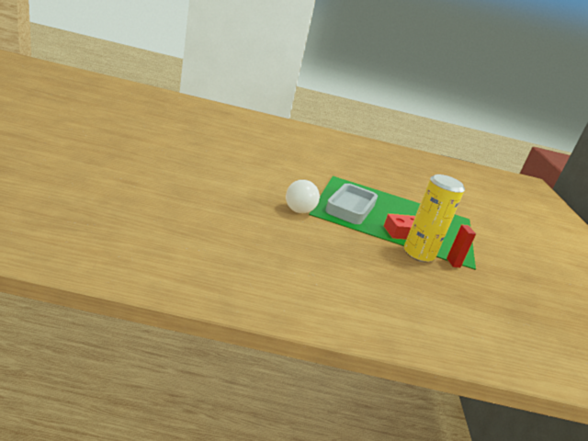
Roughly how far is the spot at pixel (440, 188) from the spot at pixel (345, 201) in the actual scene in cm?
22.0 cm

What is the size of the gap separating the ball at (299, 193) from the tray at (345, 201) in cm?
2.5 cm

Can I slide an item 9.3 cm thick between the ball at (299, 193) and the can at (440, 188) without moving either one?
yes

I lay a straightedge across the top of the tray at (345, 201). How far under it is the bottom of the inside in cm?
1.5 cm

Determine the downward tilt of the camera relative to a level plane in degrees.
28 deg

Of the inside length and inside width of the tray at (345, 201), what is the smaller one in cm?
5.7 cm

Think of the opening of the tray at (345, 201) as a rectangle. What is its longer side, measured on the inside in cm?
10.4 cm

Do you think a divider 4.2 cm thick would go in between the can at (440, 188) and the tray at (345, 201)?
yes

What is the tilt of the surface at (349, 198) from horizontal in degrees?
0 deg

